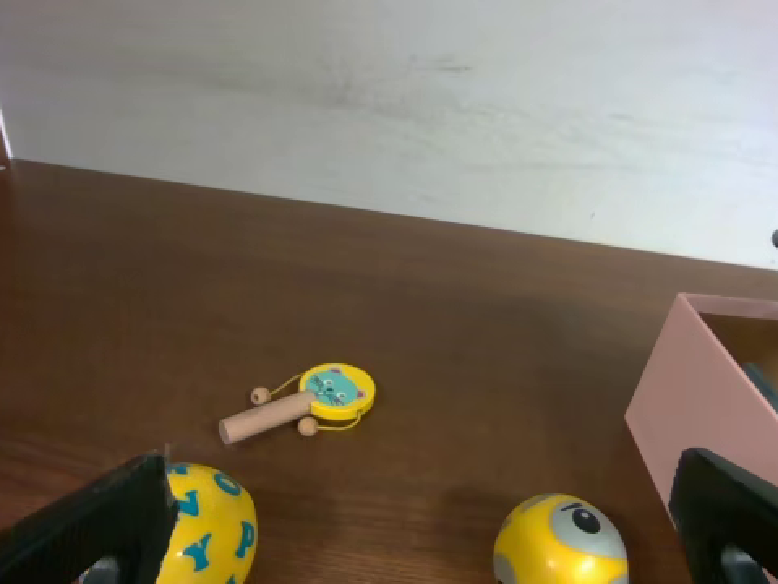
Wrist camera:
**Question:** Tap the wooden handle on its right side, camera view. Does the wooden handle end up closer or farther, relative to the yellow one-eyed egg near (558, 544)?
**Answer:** farther

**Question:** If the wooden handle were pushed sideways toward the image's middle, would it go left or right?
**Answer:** right

